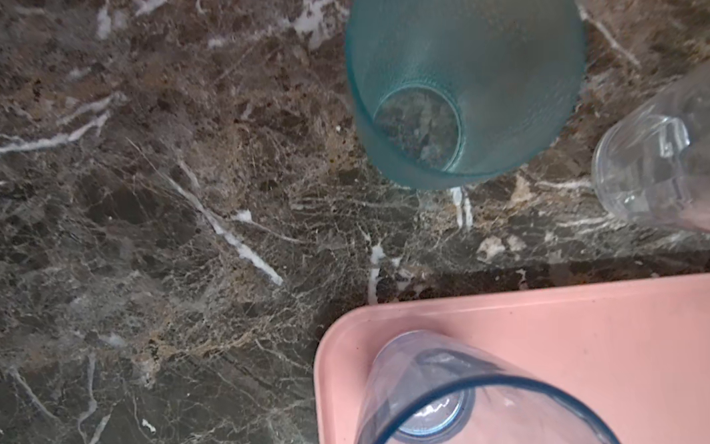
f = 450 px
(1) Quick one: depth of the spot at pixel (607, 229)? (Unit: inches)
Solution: 10.4 inches
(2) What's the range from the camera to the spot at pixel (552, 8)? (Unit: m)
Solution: 0.152 meters
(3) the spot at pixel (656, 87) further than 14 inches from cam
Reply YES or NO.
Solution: NO
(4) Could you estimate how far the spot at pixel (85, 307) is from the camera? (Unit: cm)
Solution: 25.9 centimeters
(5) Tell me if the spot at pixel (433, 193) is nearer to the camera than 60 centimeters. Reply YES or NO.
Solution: YES
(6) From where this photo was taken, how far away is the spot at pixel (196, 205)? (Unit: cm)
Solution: 26.2 centimeters
